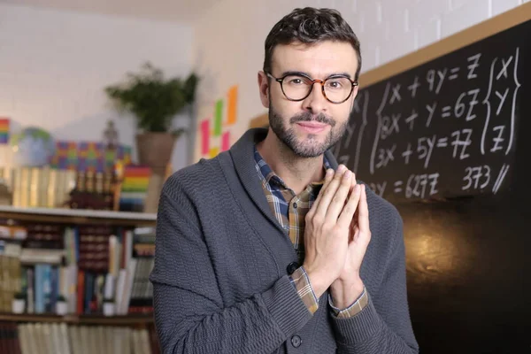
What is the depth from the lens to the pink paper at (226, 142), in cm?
445.3
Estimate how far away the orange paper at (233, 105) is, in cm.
435.9
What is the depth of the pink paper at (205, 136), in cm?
488.9
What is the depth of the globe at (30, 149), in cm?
460.2
